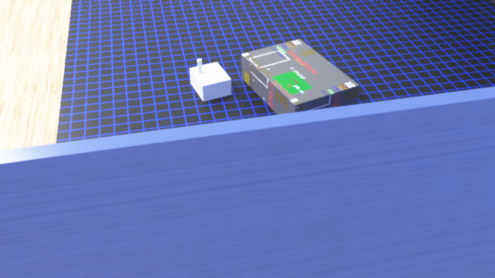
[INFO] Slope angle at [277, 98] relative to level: 90 degrees
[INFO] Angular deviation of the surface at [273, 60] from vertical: 90 degrees
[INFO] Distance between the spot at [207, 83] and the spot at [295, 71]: 18 cm
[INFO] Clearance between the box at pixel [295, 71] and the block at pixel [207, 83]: 5 cm
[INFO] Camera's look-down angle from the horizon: 38 degrees
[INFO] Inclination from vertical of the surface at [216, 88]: 0 degrees
